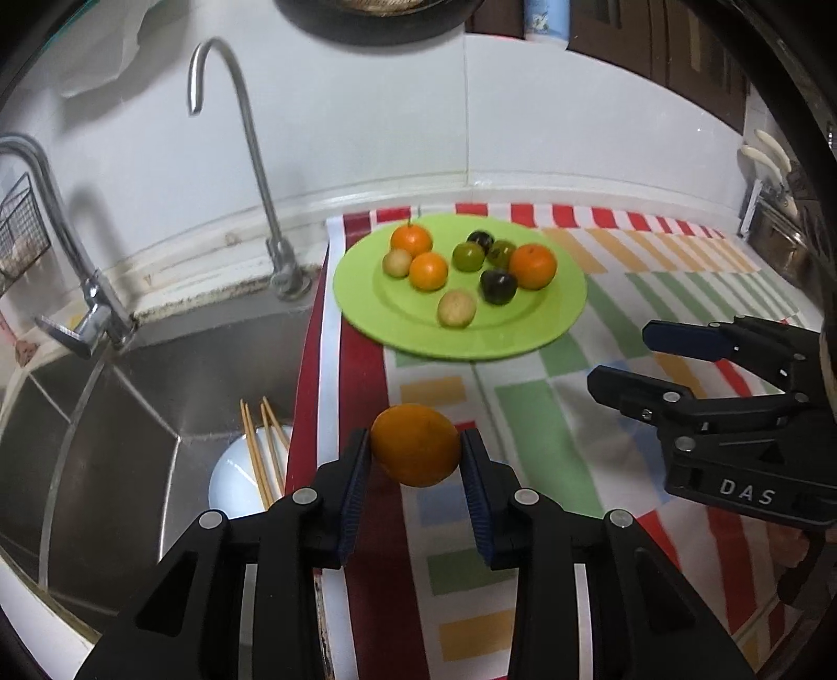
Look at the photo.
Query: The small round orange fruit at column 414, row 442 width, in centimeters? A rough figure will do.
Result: 3
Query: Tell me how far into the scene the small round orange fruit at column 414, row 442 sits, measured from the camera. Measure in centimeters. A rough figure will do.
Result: 11
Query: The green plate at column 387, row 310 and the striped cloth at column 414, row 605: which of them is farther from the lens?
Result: green plate
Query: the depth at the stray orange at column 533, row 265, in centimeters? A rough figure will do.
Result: 24
